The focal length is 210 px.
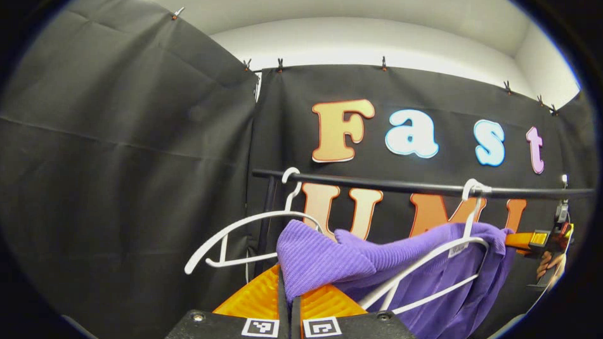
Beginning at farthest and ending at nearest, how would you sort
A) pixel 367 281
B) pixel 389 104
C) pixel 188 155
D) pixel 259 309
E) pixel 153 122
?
pixel 389 104 > pixel 188 155 > pixel 153 122 > pixel 367 281 > pixel 259 309

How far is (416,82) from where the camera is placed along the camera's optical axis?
783 millimetres

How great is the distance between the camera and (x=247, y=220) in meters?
0.284

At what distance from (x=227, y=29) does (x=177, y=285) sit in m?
3.076

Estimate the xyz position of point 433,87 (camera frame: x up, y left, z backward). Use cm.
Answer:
(44.2, -63.9, -74.5)

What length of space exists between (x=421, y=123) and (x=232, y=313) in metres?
0.899

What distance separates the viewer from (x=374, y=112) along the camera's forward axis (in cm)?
80.9

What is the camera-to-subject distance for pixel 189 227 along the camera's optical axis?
60.8cm

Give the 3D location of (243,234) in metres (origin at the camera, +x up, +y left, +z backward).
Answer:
(-0.338, 0.259, -0.849)

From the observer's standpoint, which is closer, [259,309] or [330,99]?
[259,309]

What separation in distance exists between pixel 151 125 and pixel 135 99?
11.3cm

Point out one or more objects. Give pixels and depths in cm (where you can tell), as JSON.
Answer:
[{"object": "black rail", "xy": [393, 183], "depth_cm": 27.5}, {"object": "bare white hanger", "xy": [225, 231]}]

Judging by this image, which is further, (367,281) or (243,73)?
(243,73)

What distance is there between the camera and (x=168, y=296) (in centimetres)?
45.7

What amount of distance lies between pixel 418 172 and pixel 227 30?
2.914m

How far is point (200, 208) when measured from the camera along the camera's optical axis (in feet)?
2.173

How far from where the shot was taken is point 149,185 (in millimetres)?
488

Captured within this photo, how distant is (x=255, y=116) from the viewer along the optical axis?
101.4cm
